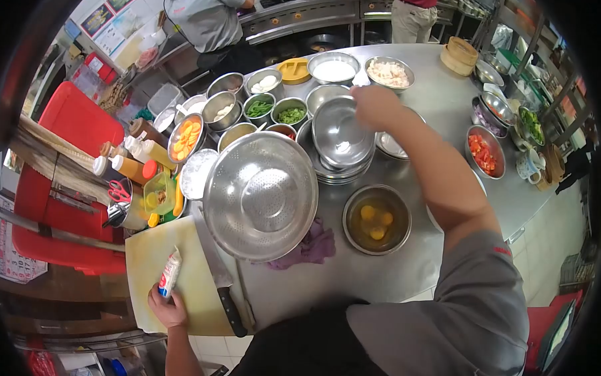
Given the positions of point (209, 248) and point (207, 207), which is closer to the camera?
point (207, 207)

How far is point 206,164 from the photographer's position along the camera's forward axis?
544 millimetres

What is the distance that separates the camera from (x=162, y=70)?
115.2 cm

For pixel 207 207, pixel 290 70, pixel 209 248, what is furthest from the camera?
pixel 290 70

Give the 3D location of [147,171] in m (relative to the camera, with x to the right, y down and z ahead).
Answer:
(-0.492, -0.060, 0.527)

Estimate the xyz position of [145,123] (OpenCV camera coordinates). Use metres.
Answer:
(-0.480, -0.210, 0.482)

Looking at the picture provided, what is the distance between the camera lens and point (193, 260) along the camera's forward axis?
46.5 cm

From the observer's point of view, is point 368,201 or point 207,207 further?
point 368,201

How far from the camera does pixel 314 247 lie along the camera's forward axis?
44.7 centimetres

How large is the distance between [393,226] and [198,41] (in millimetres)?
1161

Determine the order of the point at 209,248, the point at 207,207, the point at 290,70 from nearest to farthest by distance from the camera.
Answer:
1. the point at 207,207
2. the point at 209,248
3. the point at 290,70

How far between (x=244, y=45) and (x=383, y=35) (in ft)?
5.26

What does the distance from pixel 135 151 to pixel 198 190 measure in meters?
0.27

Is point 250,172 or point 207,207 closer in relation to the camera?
point 207,207

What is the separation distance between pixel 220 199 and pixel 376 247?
37.4 centimetres

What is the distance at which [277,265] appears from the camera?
16.72 inches

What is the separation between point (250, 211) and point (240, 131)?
0.22m

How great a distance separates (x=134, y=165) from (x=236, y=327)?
58.2cm

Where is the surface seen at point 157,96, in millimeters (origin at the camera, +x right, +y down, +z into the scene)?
(-1232, -818, 1330)

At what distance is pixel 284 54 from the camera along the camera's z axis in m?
1.61

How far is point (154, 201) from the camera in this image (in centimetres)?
54.4

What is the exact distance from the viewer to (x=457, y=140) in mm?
527

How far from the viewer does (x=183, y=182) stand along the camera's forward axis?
1.597 ft
